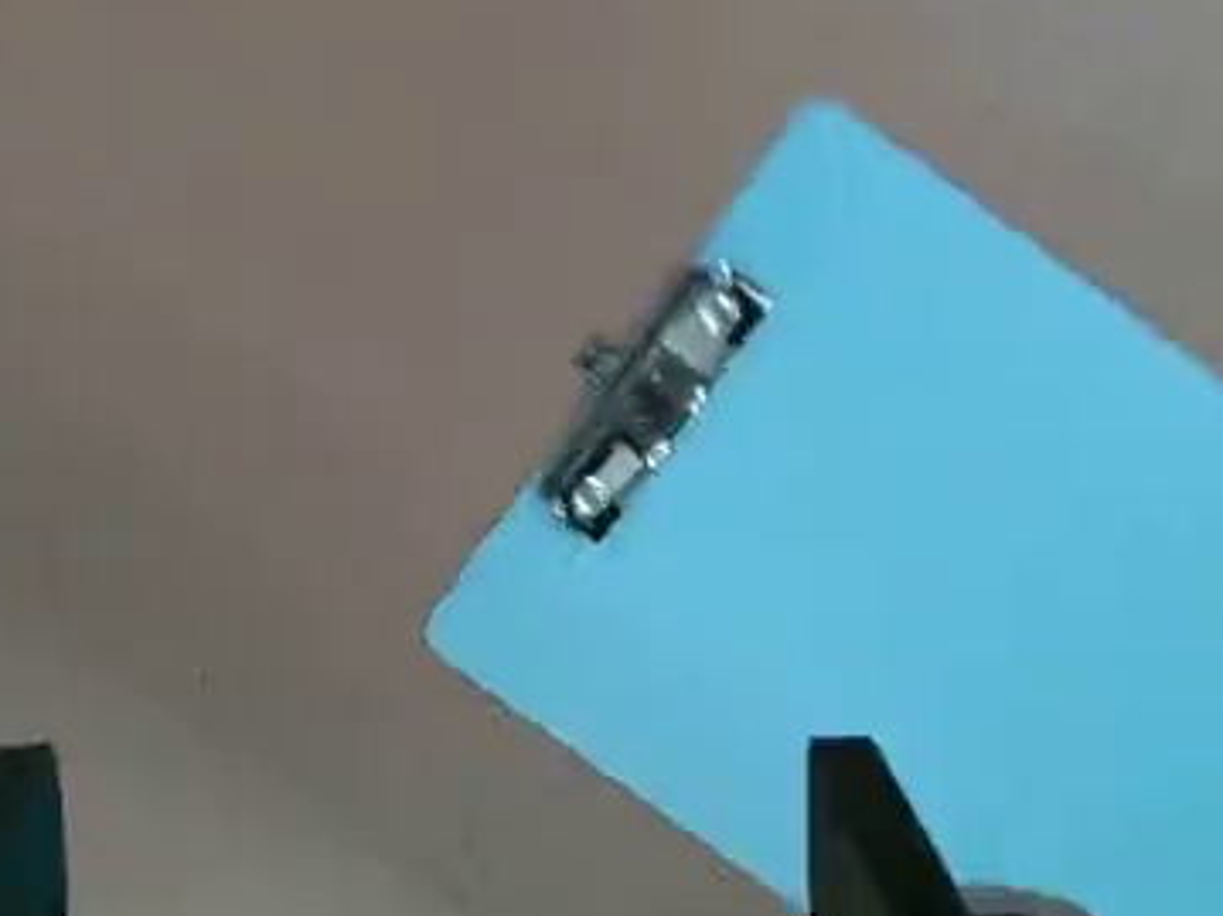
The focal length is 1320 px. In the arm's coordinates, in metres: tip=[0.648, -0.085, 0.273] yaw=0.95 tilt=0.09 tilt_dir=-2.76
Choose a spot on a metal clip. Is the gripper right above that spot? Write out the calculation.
Metal clip: at (655, 379)
Going straight down, the gripper lands at: (555, 406)
Error right in the picture ≈ 0.032 m
Error up in the picture ≈ 0.009 m
Picture right, in the arm's axes = (cos(yaw), sin(yaw)) = (cos(0.95), sin(0.95)) = (0.582, 0.813)
Picture up, in the arm's axes = (-sin(yaw), cos(yaw)) = (-0.813, 0.582)
Move = error right × picture right + error up × picture up = 0.032 × (0.582, 0.813) + 0.009 × (-0.813, 0.582) = (0.011, 0.031) m
Target = tip + move = (0.648, -0.085) + (0.011, 0.031) = (0.659, -0.054) m
Length of the move = √(0.011² + 0.031²) = 0.033 m
Lined up (within 0.02 m)? 0.033 ≥ 0.02, so no
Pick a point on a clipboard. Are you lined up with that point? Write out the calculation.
Clipboard: at (1190, 692)
Going straight down, the gripper lands at: (555, 406)
Error right in the picture ≈ 0.199 m
Error up in the picture ≈ -0.090 m
Picture right, in the arm's axes = (cos(yaw), sin(yaw)) = (cos(0.95), sin(0.95)) = (0.582, 0.813)
Picture up, in the arm's axes = (-sin(yaw), cos(yaw)) = (-0.813, 0.582)
Move = error right × picture right + error up × picture up = 0.199 × (0.582, 0.813) + (-0.090) × (-0.813, 0.582) = (0.189, 0.109) m
Target = tip + move = (0.648, -0.085) + (0.189, 0.109) = (0.837, 0.024) m
Length of the move = √(0.189² + 0.109²) = 0.218 m
Lined up (within 0.02 m)? 0.218 ≥ 0.02, so no
